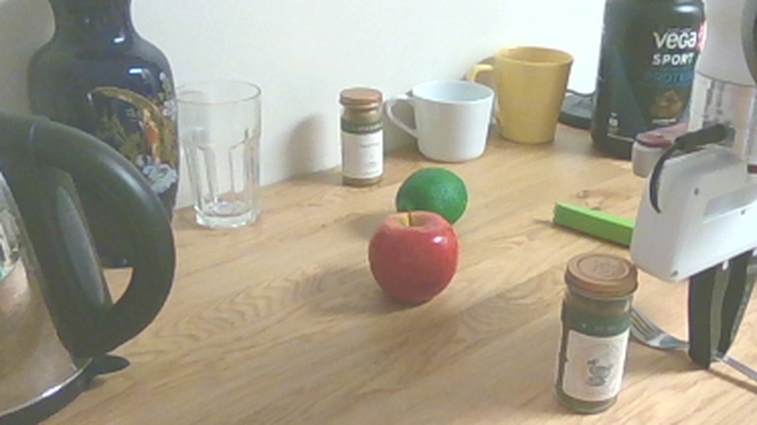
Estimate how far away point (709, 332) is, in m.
0.596
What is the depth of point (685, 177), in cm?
49.8
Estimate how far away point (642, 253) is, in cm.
52.4
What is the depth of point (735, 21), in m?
0.498
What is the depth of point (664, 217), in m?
0.506
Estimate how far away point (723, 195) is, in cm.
53.0
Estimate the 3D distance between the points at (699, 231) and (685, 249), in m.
0.016
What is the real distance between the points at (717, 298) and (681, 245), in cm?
9.1
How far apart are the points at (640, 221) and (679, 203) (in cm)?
3.2
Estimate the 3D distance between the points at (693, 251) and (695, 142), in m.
0.072
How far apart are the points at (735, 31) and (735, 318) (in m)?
0.226
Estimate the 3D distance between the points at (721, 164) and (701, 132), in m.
0.025
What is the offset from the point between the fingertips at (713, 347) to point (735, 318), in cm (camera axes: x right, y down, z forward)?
1.3, -2.4, -1.2
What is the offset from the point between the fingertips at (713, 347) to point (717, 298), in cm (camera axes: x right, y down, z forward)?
-1.1, -4.3, -4.3
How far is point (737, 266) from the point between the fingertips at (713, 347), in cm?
7.0
